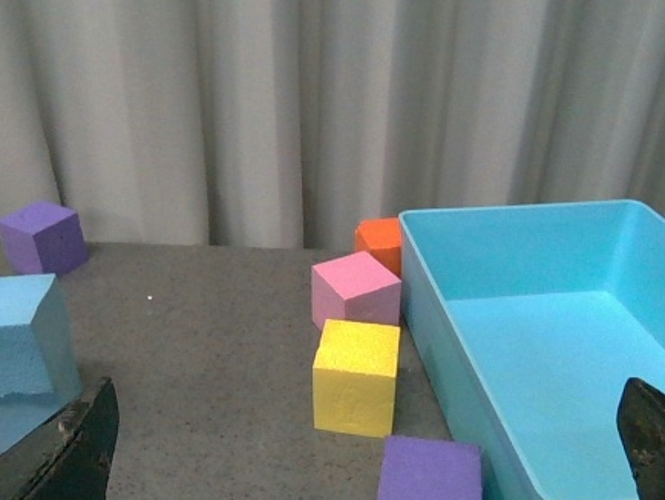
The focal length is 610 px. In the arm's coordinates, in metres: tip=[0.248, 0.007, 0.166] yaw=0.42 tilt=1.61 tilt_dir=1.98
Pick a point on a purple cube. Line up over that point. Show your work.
Purple cube: at (429, 499)
Going straight down, the gripper lands: below the image
Offset right in the image ≈ 0.056 m
Offset up in the image ≈ 0.159 m
Image right, in the arm's axes = (cos(yaw), sin(yaw)) = (cos(0.42), sin(0.42)) = (0.913, 0.408)
Image up, in the arm's axes = (-sin(yaw), cos(yaw)) = (-0.408, 0.913)
Move = offset right × image right + offset up × image up = 0.056 × (0.913, 0.408) + 0.159 × (-0.408, 0.913) = (-0.014, 0.168) m
Goal = tip + move = (0.248, 0.007) + (-0.014, 0.168) = (0.234, 0.175) m
Length of the move = √((-0.014)² + 0.168²) = 0.169 m
Lined up before the move (within 0.02 m)? 0.169 ≥ 0.02, so no
